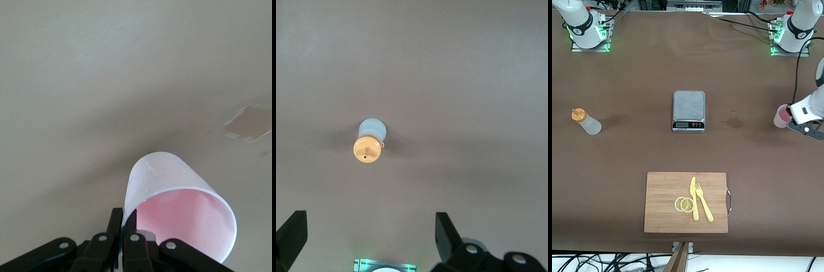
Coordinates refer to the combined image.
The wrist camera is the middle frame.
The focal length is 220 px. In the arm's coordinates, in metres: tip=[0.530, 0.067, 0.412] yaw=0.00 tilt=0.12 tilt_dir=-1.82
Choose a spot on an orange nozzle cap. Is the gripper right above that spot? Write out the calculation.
Orange nozzle cap: pixel (367, 150)
Going straight down, the gripper lands at: (386, 123)
Offset right in the image ~ -0.032 m
Offset up in the image ~ -0.024 m
Image right, in the arm's axes = (cos(yaw), sin(yaw)) = (cos(0.00), sin(0.00)) = (1.000, 0.000)
Image up, in the arm's axes = (-sin(yaw), cos(yaw)) = (0.000, 1.000)
Move = offset right * image right + offset up * image up = -0.032 * (1.000, 0.000) + (-0.024) * (0.000, 1.000) = (-0.032, -0.024) m
Target = tip + move = (0.530, 0.067) + (-0.032, -0.024) = (0.498, 0.043) m
Distance to move = sqrt((-0.032)**2 + (-0.024)**2) = 0.040 m
Lined up (within 0.02 m)? 0.040 >= 0.02, so no
